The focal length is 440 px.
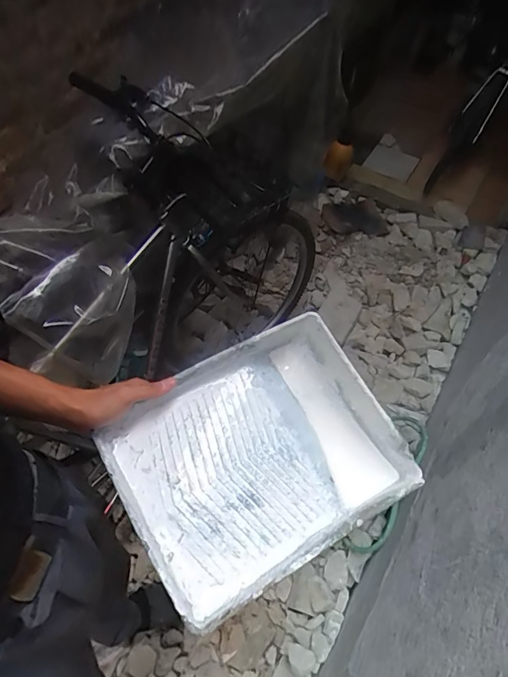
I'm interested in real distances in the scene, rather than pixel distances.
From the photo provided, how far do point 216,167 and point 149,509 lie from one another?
646 mm

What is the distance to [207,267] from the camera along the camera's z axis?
48.80 inches

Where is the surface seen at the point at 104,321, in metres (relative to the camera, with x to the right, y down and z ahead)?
(-0.300, -0.035, 0.882)

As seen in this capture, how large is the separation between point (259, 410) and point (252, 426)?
28mm

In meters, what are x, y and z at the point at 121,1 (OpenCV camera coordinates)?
(-0.380, -0.971, 1.263)

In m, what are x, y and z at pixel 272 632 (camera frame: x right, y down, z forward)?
(0.053, 0.832, 1.240)

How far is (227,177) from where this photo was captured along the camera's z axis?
2.770 feet

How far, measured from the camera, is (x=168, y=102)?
3.502 ft

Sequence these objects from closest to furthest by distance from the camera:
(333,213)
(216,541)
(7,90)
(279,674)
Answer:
1. (216,541)
2. (7,90)
3. (279,674)
4. (333,213)

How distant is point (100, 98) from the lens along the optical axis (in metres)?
1.042

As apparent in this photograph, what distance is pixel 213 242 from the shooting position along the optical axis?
129.5 centimetres

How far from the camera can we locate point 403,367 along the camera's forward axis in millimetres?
1765

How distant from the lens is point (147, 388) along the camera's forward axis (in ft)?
1.856

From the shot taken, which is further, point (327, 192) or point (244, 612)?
point (327, 192)

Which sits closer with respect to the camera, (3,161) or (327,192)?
(3,161)

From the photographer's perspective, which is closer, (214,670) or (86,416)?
(86,416)

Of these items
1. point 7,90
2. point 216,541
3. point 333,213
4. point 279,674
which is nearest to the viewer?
point 216,541

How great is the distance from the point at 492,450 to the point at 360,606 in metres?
0.738

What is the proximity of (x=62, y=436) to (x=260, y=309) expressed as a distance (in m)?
0.997

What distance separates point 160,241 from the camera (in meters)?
1.104

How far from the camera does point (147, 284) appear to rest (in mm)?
1129

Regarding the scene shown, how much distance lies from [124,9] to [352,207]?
4.747ft

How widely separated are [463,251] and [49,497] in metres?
2.055
